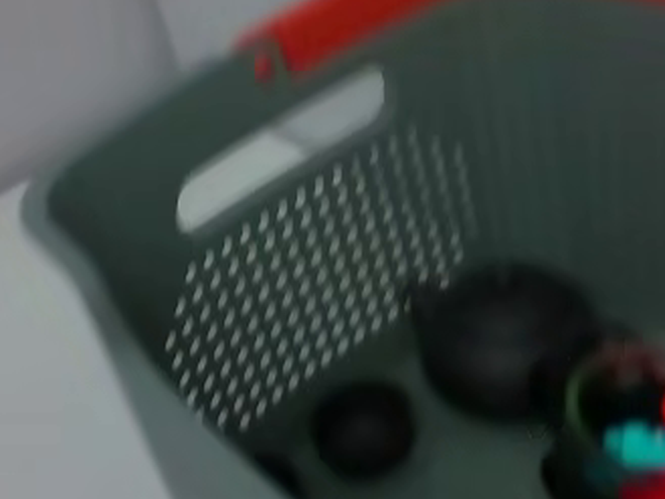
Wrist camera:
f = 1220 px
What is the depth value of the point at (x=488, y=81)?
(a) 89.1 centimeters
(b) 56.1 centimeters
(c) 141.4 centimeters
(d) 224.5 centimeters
(b) 56.1 centimeters
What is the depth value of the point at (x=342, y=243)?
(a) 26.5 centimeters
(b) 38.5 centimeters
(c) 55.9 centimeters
(c) 55.9 centimeters
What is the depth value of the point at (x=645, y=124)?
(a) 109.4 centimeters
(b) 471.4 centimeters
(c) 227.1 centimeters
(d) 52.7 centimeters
(d) 52.7 centimeters
